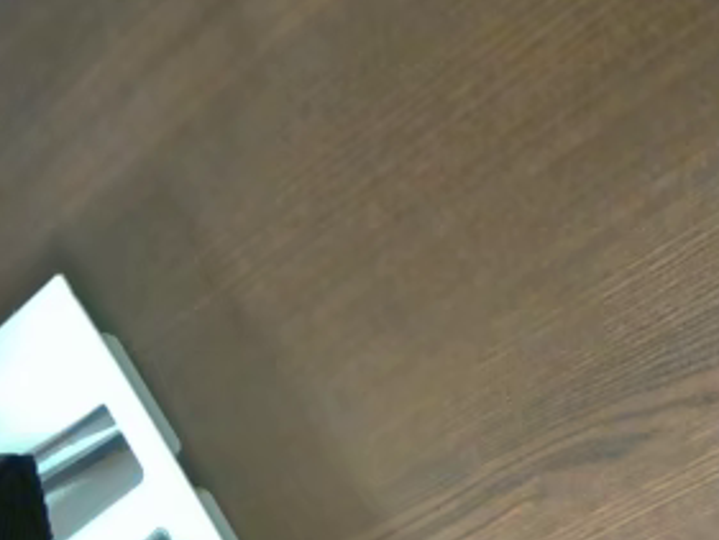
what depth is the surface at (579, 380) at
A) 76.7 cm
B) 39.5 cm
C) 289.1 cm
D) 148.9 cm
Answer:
B) 39.5 cm
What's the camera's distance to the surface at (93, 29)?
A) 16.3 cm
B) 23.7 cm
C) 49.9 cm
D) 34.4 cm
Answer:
C) 49.9 cm
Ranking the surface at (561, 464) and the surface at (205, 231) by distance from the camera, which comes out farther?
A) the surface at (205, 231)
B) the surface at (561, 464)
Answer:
A) the surface at (205, 231)
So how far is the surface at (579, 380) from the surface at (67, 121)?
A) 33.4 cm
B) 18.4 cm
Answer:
A) 33.4 cm
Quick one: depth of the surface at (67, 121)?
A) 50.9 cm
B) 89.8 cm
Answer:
A) 50.9 cm
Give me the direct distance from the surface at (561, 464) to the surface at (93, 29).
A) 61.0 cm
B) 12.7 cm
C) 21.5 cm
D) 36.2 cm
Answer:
D) 36.2 cm
